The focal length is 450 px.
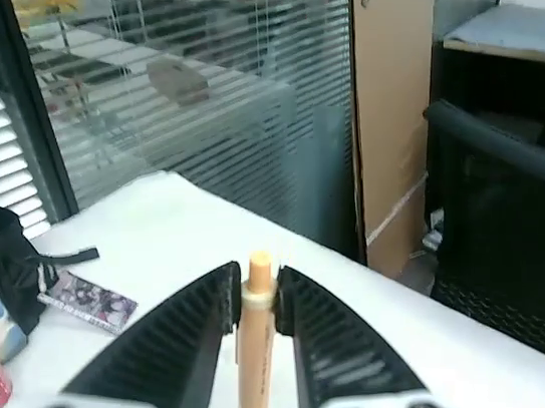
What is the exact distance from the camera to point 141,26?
2.493ft

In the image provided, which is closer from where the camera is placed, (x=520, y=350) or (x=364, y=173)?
(x=520, y=350)

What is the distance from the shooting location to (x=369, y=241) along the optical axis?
55.24 inches

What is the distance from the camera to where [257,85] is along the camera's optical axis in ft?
3.363

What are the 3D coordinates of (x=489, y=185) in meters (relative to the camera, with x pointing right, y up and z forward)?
(0.271, 0.023, 0.566)

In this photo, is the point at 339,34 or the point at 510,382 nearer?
the point at 510,382

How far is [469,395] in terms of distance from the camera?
1.494ft

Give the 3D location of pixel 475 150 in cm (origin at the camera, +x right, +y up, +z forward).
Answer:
(23.8, 6.2, 53.1)

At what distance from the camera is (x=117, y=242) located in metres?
0.681

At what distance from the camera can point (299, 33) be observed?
1.076m

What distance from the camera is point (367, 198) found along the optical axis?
130.6 centimetres

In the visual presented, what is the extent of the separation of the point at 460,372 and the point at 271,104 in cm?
75.9

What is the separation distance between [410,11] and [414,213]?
713 mm

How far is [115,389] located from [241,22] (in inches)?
36.89

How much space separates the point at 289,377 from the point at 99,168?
0.511m

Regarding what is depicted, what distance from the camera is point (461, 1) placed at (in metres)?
1.648

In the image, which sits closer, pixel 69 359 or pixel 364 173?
pixel 69 359

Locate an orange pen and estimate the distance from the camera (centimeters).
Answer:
[256, 364], 15.0 centimeters
